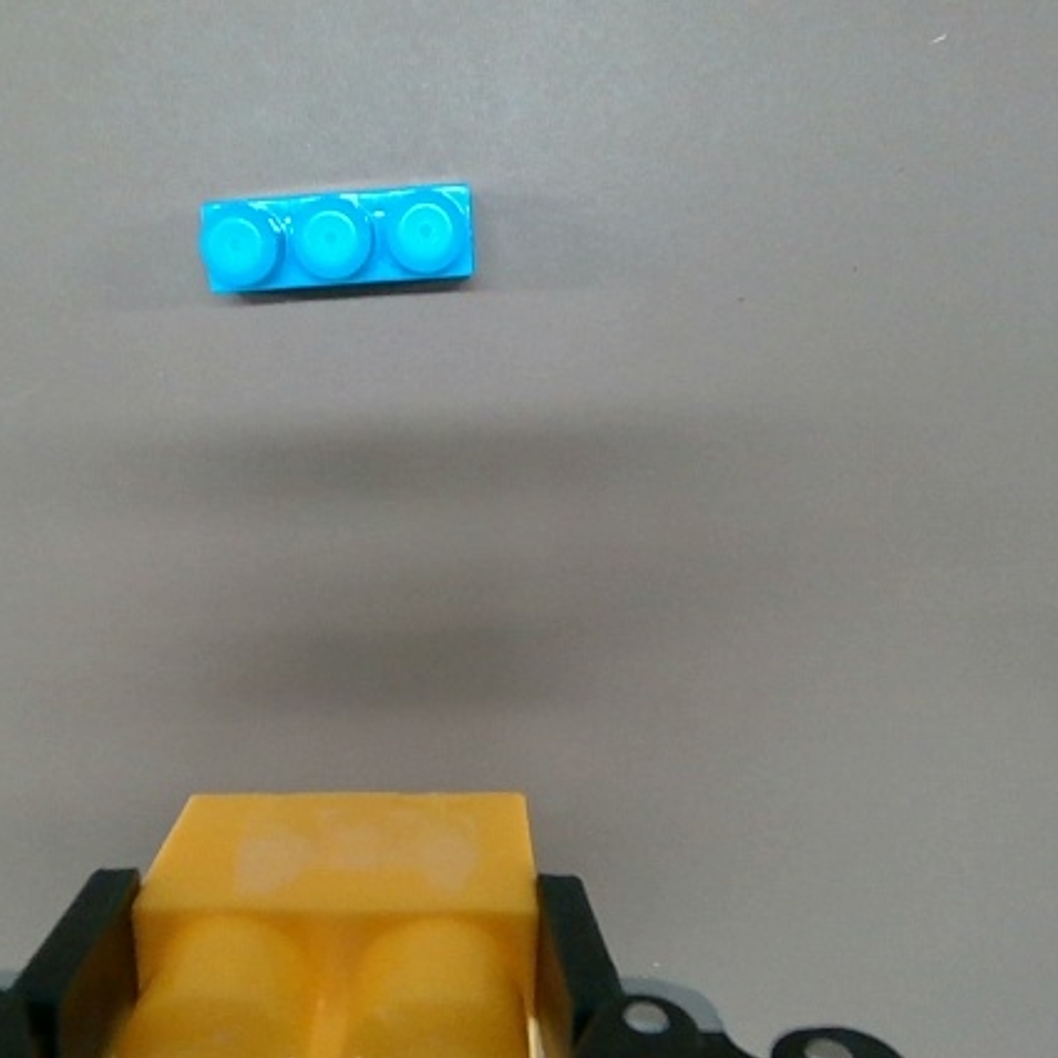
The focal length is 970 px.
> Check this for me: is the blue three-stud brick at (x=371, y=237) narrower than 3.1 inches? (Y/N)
Y.
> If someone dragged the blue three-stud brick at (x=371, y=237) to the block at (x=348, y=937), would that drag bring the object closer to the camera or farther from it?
Closer.
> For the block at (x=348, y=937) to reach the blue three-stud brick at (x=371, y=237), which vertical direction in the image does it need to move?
Up.
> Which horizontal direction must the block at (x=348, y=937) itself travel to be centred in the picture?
Right.
